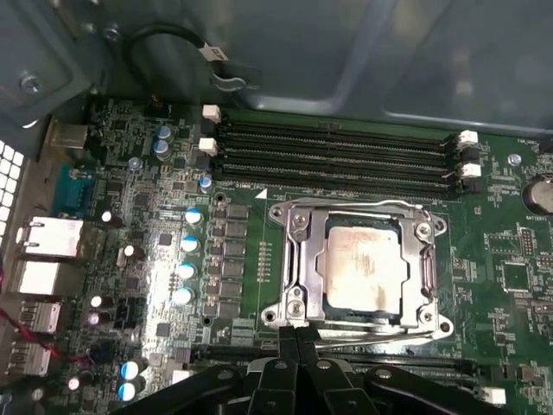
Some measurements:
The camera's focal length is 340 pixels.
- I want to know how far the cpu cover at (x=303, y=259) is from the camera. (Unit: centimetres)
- It's 18.1 centimetres away.
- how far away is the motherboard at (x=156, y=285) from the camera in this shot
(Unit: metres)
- The motherboard at (x=156, y=285) sits about 0.178 metres away.
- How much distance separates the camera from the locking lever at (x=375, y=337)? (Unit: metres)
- The depth is 0.177 metres.
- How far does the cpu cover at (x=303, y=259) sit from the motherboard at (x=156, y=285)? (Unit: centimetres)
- That's roughly 7.8 centimetres.
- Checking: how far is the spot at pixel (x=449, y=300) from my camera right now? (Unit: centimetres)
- That's 18.7 centimetres.
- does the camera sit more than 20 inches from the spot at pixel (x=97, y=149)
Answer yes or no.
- No
